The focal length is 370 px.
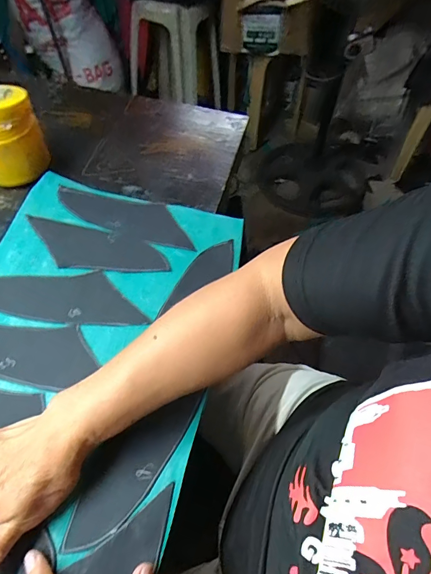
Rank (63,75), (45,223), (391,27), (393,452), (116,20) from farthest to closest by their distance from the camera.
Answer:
(116,20) > (63,75) > (391,27) > (45,223) > (393,452)

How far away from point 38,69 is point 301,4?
1.369 metres

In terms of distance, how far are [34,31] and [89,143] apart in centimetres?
163.4

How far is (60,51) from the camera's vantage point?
1807mm

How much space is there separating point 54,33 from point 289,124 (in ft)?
3.741

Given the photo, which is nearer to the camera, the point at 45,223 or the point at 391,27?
the point at 45,223

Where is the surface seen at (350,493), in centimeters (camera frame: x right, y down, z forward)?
(7.9, 12.1, 20.4)

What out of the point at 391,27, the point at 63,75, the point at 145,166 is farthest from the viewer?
the point at 63,75

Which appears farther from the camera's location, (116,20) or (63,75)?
(116,20)

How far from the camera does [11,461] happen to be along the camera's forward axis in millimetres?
288

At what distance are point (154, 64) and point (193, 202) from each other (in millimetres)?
1675

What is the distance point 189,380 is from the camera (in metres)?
0.303

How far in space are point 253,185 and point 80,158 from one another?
1.123 m

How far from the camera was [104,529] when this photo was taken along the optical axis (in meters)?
0.295

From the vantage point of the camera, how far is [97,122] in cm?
63.8

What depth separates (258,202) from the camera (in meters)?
1.639

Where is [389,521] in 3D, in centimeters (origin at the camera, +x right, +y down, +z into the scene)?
(8.9, 12.1, 17.8)

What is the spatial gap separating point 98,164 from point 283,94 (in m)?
1.487

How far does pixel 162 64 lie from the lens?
1.931 meters

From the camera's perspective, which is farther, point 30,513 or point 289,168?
point 289,168

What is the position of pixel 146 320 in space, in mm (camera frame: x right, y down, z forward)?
(-76, 39, 412)

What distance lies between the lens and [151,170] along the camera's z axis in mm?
576

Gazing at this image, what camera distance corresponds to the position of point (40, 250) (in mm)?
470
